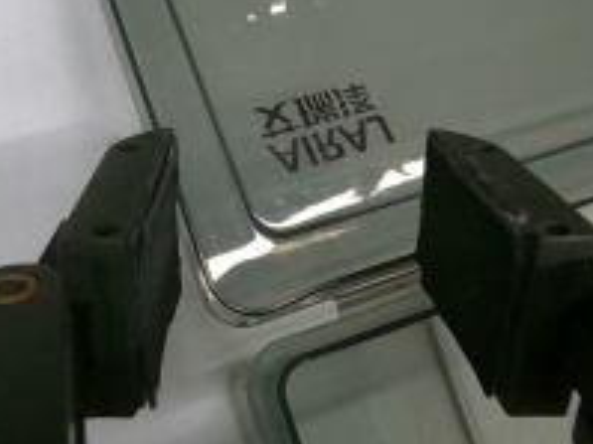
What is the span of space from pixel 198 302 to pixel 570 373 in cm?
7.3

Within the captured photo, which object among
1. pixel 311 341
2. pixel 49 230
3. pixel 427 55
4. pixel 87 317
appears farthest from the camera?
pixel 427 55

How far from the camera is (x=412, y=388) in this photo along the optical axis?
0.464 ft

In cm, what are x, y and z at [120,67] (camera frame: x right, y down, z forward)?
(-3.8, -3.4, 13.6)

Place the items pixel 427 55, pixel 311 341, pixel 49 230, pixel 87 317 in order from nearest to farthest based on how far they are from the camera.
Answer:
pixel 87 317
pixel 311 341
pixel 49 230
pixel 427 55

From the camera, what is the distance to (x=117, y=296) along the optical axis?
0.243 feet

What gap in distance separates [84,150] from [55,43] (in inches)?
0.97

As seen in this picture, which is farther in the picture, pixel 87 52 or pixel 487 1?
pixel 487 1

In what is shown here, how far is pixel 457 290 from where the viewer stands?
0.305 feet

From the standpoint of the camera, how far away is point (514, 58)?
16.0cm

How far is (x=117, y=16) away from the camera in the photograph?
0.433ft

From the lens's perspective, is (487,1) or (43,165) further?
(487,1)

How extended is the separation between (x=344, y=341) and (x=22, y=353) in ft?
0.17

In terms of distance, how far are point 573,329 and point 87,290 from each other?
2.27 inches

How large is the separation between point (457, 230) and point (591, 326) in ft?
0.07

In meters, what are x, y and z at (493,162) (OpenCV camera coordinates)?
(0.028, -0.009, 0.093)

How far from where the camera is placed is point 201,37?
13.5 centimetres

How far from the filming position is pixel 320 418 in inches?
5.27

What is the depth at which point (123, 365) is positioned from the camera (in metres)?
0.08

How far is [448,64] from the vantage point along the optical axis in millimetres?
153

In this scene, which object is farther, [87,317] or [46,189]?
[46,189]

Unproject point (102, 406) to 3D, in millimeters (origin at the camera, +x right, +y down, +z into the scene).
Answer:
(-24, 23, 79)

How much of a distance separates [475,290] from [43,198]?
0.08m
